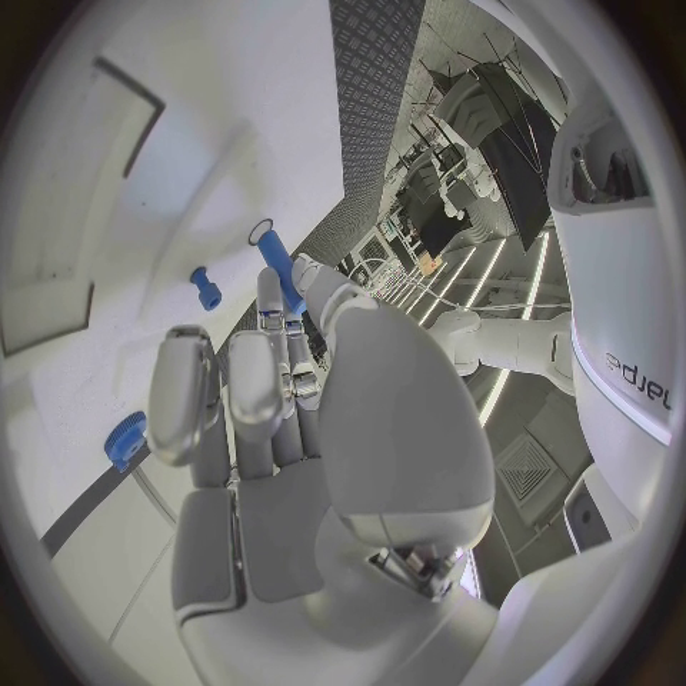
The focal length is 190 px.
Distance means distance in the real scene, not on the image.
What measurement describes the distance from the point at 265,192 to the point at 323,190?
0.07 m

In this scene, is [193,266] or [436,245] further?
[436,245]

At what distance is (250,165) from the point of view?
71mm

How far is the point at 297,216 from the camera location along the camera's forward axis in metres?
0.15

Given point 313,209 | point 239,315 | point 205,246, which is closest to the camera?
point 205,246

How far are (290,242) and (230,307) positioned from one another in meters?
0.08

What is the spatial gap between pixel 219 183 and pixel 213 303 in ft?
0.19

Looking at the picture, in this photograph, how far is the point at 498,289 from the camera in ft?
8.59

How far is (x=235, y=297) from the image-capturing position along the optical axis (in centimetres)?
17.3

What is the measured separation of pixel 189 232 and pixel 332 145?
9.8 cm

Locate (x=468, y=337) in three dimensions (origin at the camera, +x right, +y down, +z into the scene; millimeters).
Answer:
(285, -6, 361)

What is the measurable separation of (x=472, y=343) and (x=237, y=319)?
44.3 centimetres

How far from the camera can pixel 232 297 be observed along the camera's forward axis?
0.547 ft

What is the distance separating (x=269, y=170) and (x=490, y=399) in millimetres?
2504

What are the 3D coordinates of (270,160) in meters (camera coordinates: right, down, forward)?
(-0.034, -0.074, 0.078)

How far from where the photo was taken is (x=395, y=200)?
2600mm

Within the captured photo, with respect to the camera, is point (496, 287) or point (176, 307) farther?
point (496, 287)

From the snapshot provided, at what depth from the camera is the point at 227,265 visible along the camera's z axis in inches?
4.77

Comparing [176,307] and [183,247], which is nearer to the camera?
[183,247]

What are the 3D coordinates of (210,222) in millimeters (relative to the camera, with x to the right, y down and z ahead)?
(-64, -49, 79)

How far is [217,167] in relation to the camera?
0.06 meters

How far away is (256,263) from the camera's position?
157 mm

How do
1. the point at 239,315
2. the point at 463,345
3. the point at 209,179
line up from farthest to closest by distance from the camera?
the point at 463,345
the point at 239,315
the point at 209,179
